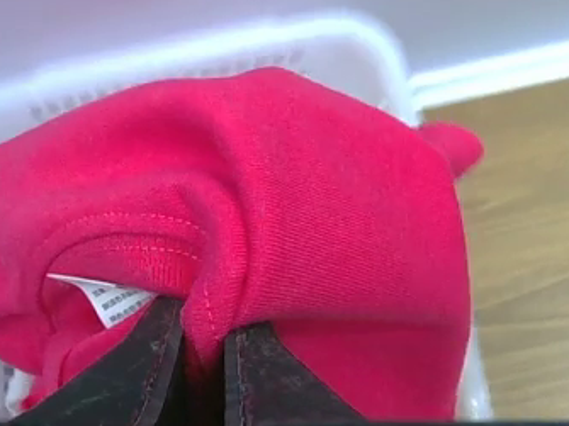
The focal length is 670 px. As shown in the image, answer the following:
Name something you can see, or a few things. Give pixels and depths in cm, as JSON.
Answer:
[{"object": "pinkish-red t-shirt", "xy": [282, 202], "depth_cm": 13.3}]

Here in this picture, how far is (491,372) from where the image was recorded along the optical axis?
39.7 cm

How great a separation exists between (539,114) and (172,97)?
1.155 ft

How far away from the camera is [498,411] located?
0.391 metres

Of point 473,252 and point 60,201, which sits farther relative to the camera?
point 473,252

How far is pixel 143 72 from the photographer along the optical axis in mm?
363

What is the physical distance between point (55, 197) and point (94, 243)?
17mm

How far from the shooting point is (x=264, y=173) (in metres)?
0.135

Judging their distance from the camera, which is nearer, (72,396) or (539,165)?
(72,396)

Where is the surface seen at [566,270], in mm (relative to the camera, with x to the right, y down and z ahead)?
(169, 35, 411)

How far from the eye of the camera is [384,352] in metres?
0.156

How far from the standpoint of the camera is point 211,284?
0.394ft

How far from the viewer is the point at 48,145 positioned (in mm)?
155

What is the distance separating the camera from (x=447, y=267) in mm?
152

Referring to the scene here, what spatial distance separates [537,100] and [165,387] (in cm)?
41.1

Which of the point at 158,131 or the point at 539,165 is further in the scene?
the point at 539,165

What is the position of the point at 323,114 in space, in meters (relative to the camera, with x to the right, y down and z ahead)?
(0.008, -0.022, 0.150)

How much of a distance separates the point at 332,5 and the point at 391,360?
10.11 inches
